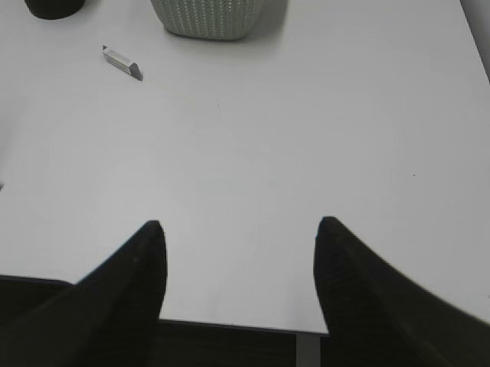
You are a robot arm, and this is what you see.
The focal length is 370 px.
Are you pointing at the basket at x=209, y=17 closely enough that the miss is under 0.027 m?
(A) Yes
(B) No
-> (B) No
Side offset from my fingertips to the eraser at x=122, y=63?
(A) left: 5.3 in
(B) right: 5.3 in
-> (A) left: 5.3 in
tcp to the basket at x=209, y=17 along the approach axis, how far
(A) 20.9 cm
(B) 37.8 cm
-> (B) 37.8 cm
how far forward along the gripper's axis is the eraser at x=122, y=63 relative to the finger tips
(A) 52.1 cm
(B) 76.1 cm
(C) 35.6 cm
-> (C) 35.6 cm
